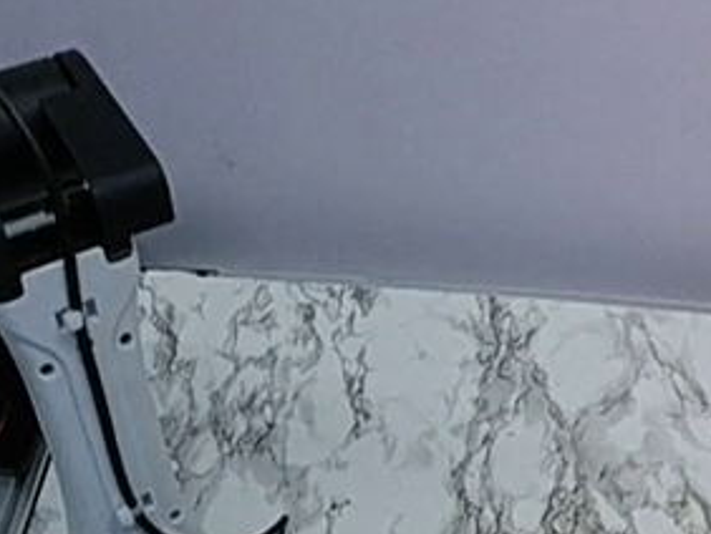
Question: what is distance of the surface at (160,39) to the camera
[A] 73.3 cm [B] 40.9 cm
Answer: A

Question: Estimate depth: the surface at (278,487).
[A] 91.7 cm [B] 40.6 cm [C] 27.0 cm [D] 61.0 cm
Answer: D

Question: What distance separates the surface at (515,353) from the camera?
[A] 311.6 cm [B] 639.5 cm [C] 74.0 cm [D] 151.9 cm
Answer: C

Question: What's the depth of the surface at (621,477) in this frame?
[A] 63.6 cm [B] 133.5 cm [C] 30.3 cm
Answer: A

Question: What's the camera's distance to the surface at (664,499)?
[A] 62.1 cm [B] 33.5 cm [C] 114.9 cm
Answer: A

Question: What distance is the surface at (354,144) from the camera at?
[A] 79.4 cm [B] 41.7 cm
Answer: A

Question: From where this photo was taken, how far away is the surface at (631,91)?
[A] 74.9 cm [B] 134.8 cm [C] 41.7 cm
Answer: A

Question: what's the real distance the surface at (631,91) to the surface at (278,487)
[A] 6.9 cm [B] 46.1 cm [C] 24.5 cm [D] 13.1 cm
Answer: B

